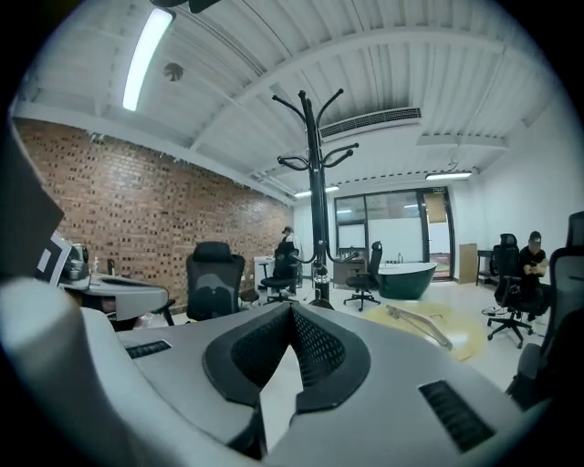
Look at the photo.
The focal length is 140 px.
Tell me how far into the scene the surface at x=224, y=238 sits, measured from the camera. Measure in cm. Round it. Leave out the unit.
325

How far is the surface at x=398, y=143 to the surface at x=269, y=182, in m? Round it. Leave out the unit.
3.56

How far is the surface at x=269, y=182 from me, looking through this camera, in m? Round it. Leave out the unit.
4.31

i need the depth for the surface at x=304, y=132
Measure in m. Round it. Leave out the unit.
2.53

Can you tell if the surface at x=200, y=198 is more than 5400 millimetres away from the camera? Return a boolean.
False

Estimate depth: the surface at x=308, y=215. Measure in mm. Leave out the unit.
5988

